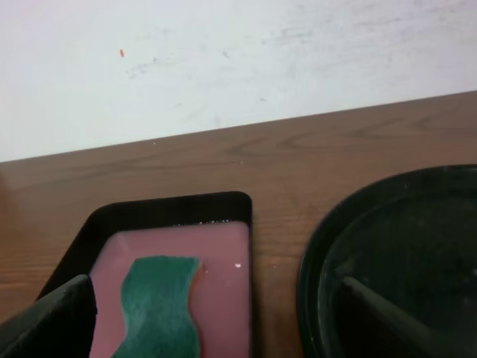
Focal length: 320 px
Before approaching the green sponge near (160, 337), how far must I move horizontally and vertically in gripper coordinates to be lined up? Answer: left by 3.9 centimeters and down by 13.5 centimeters
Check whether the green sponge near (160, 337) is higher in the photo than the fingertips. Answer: no
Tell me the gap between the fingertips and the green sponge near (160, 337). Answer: 16.7 centimeters
